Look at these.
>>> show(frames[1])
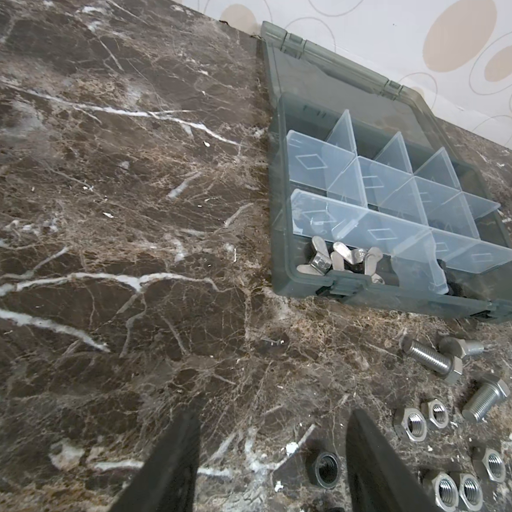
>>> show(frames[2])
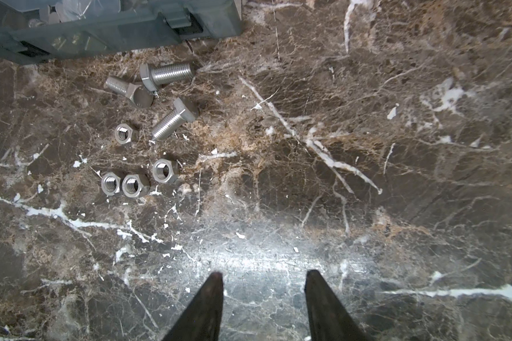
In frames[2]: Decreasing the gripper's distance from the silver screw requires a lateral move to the left.
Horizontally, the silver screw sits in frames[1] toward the right.
